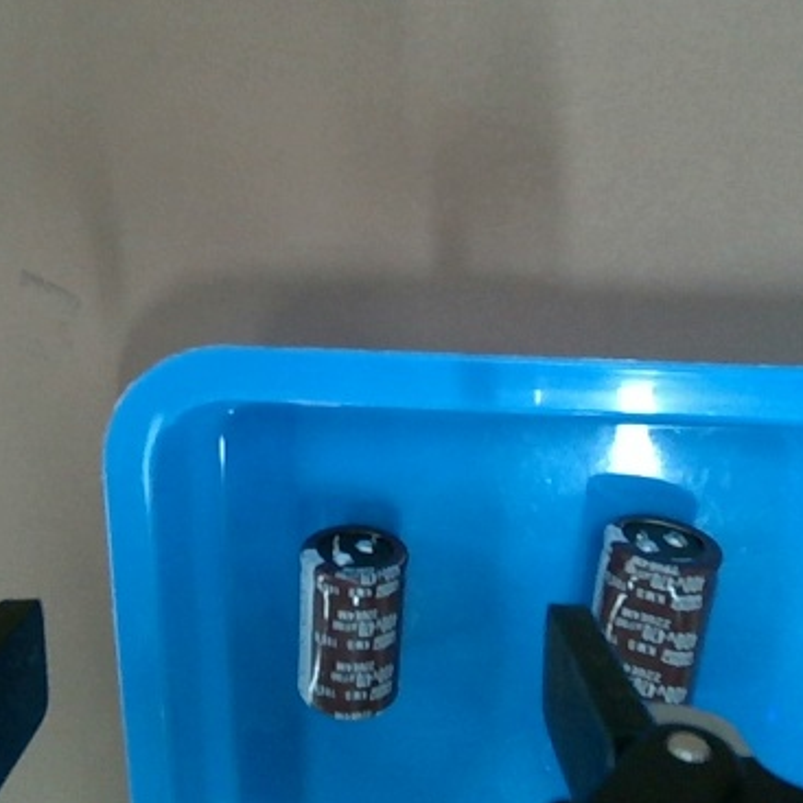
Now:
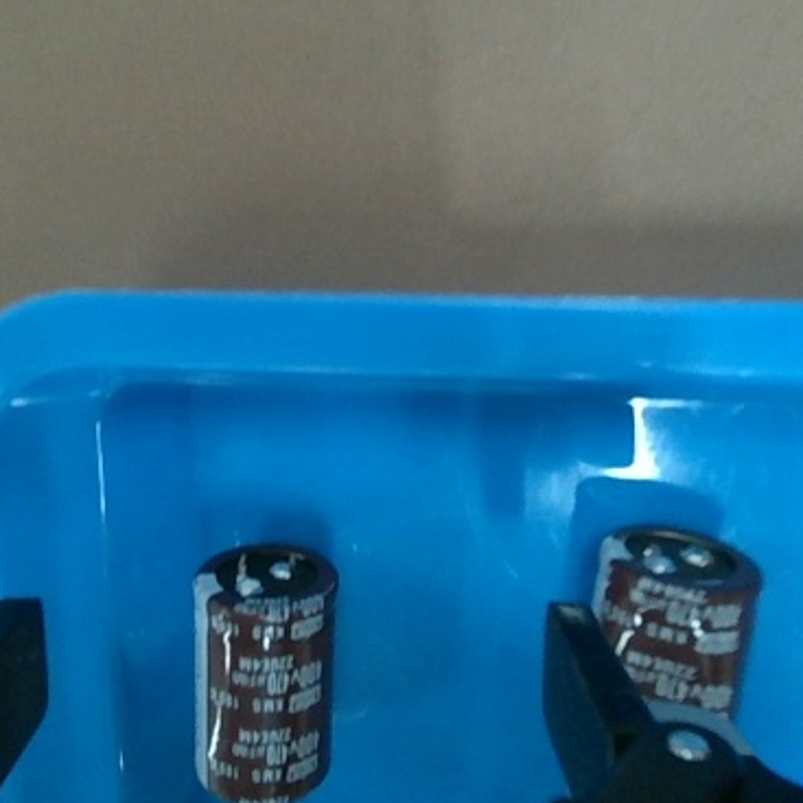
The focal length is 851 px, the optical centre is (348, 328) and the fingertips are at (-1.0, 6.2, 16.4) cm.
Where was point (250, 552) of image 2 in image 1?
[340, 531]
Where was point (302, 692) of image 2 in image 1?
[383, 635]
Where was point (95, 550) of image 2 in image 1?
[218, 525]
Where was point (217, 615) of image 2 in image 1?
[320, 579]
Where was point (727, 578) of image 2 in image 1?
[695, 557]
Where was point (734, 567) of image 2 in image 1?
[702, 548]
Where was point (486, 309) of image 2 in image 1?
[525, 365]
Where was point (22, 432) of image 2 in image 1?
[173, 443]
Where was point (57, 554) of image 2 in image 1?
[192, 529]
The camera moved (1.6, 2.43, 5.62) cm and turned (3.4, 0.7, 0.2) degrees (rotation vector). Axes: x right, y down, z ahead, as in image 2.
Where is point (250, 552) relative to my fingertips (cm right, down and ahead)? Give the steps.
Match in image 1: (340, 531)
Lens distortion: small
Without the rotation = (340, 531) rotated by (-3.4, -0.7, -0.2) degrees = (330, 585)
Parallax in x = 330 - 250 = 80 px
Pixels from centre = 330 - 348 = -18 px
Depth = (focal length × move right - pixels from centre × move ahead) / parallax = (851 × 1.6 - (-18) × 5.62) / 80 = (1361.6 - (-101.16)) / 80 = 1462.76 / 80 = 18.3 cm
Right of the camera = (x - centre x) × depth / focal length = (250 - 348) × 18.3 / 851 = -2.1 cm
Down from the camera = (y - centre y) × depth / focal length = (552 - 328) × 18.3 / 851 = 4.8 cm
From the fingertips = (right, down, depth) - fingertips = (-2.1, 4.8, 18.3) - (-1.0, 6.2, 16.4) = (-1.1, -1.4, 1.9) cm
Is that point where the fingertips would close? no
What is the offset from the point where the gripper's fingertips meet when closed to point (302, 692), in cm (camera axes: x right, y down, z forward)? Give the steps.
Match in image 1: (383, 635)
Lens distortion: small
Without the rotation = (383, 635) rotated by (-3.4, -0.7, -0.2) degrees = (374, 693)
Parallax in x = 374 - 302 = 72 px
Pixels from centre = 374 - 348 = 26 px
Depth = (focal length × move right - pixels from centre × move ahead) / parallax = (851 × 1.6 - 26 × 5.62) / 72 = (1361.6 - 146.12) / 72 = 1215.48 / 72 = 16.9 cm
Right of the camera = (x - centre x) × depth / focal length = (302 - 348) × 16.9 / 851 = -0.9 cm
Down from the camera = (y - centre y) × depth / focal length = (692 - 328) × 16.9 / 851 = 7.2 cm
From the fingertips = (right, down, depth) - fingertips = (-0.9, 7.2, 16.9) - (-1.0, 6.2, 16.4) = (0.1, 1.0, 0.5) cm
Is that point where the fingertips would close? maybe
